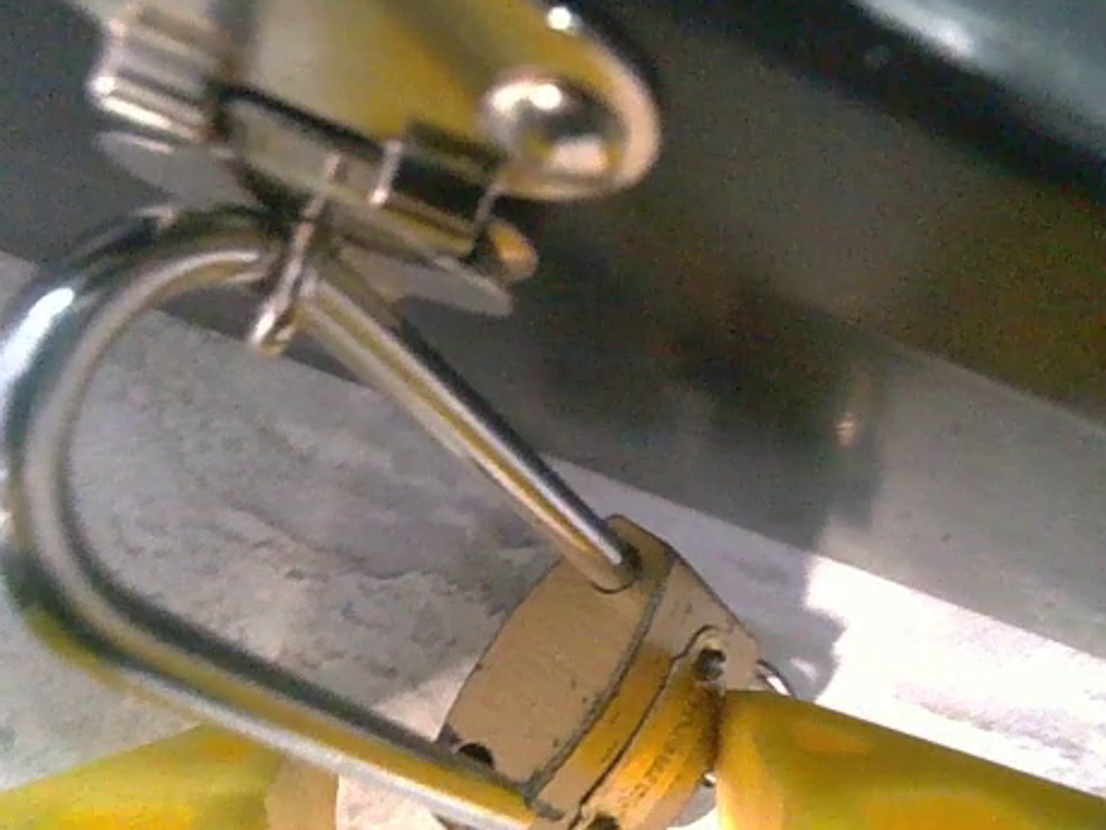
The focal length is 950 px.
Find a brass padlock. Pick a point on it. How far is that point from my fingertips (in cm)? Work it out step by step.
Where the fingertips would meet: at (520, 748), depth ~ 9.3 cm
Brass padlock: at (587, 703), depth ~ 8.4 cm
Forward = object depth - fingertip depth = 8.4 - 9.3 = -0.9 cm
Right of the fingertips ~ 0.6 cm
Down from the fingertips ~ -0.7 cm
Total distance = sqrt(forward**2 + right**2 + down**2) = sqrt((-0.9)**2 + 0.6**2 + (-0.7)**2) = 1.3 cm
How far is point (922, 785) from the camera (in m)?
0.07
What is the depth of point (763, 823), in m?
0.07
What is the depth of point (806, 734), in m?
0.08
